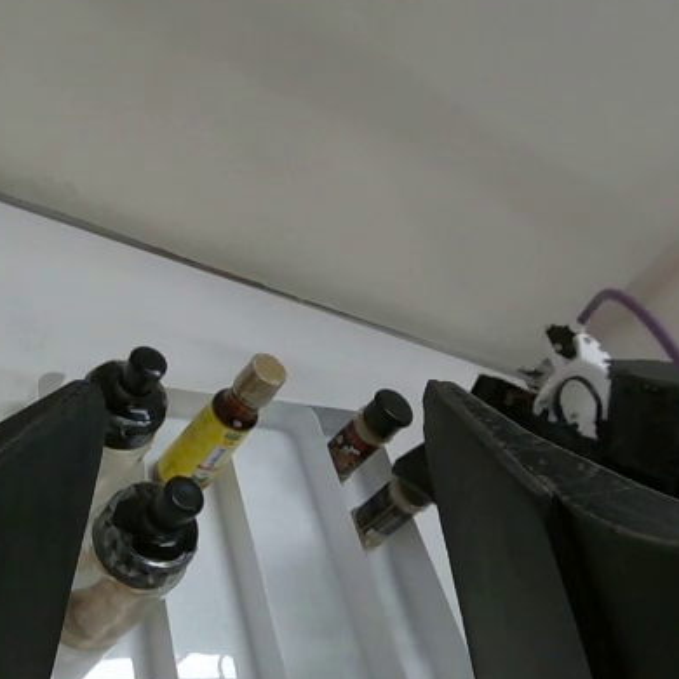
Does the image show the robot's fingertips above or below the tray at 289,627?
Above
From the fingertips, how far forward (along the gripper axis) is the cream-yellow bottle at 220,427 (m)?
0.163 m
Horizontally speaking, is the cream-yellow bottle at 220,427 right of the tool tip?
No
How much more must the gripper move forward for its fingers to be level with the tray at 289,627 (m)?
0.062 m
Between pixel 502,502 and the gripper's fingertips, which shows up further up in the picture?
The gripper's fingertips
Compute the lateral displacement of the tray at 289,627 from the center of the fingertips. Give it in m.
Right: 0.007 m
